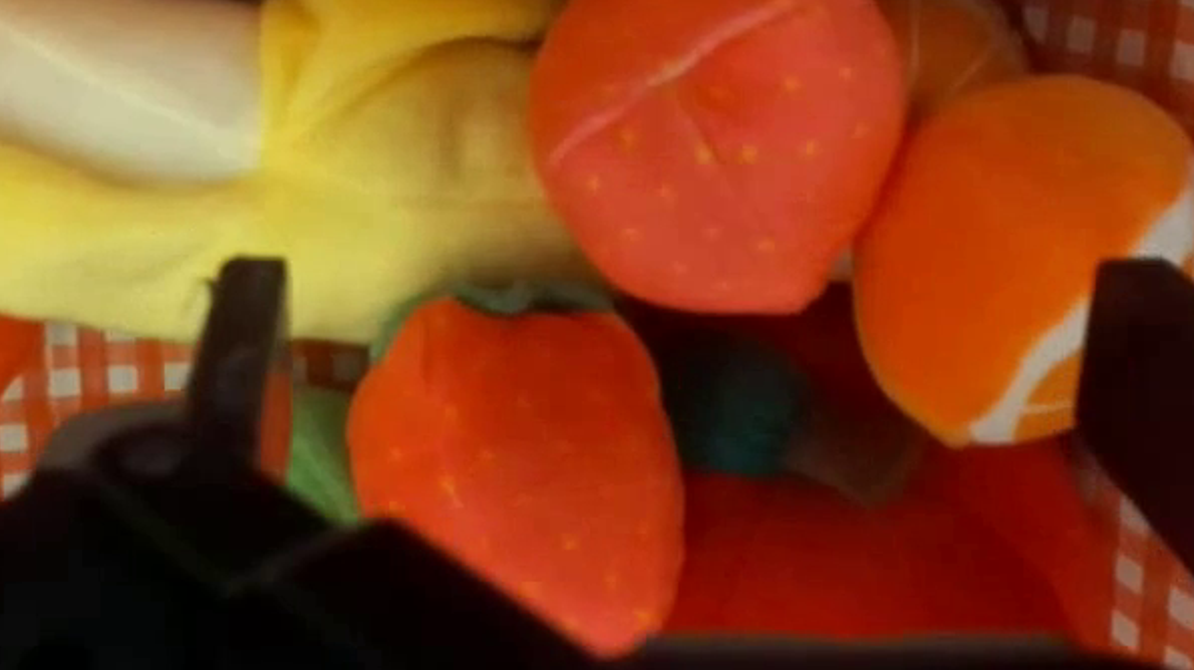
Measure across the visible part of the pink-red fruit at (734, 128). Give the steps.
Physical size ≈ 5.0 cm
Endpoints: (528, 128), (904, 128)
Size in pixels = 904 − 528 = 376 px
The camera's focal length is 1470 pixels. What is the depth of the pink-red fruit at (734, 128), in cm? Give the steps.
Distance = focal length × physical size ÷ size in pixels = 1470 × 5.0 ÷ 376 = 19.5 cm
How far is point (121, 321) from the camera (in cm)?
22.4
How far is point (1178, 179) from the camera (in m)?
0.198
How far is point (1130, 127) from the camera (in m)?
0.200
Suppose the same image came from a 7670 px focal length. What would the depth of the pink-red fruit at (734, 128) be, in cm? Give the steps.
Distance = focal length × physical size ÷ size in pixels = 7670 × 5.0 ÷ 376 = 102.0 cm
